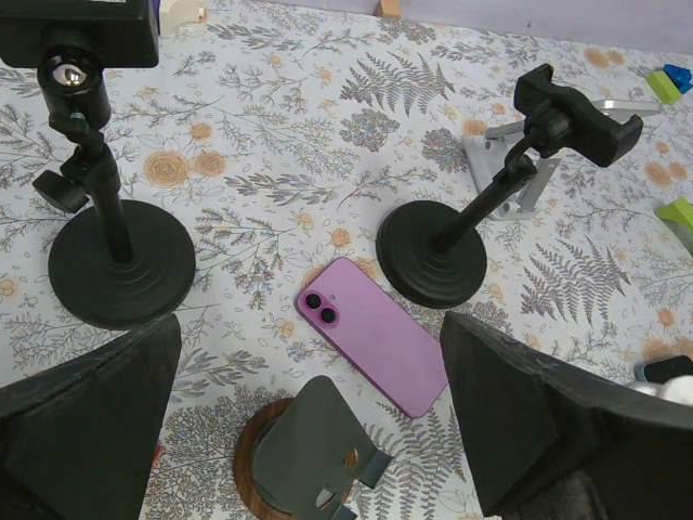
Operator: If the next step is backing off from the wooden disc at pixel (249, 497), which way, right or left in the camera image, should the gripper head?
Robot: right
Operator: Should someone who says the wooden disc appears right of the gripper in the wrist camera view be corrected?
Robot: yes
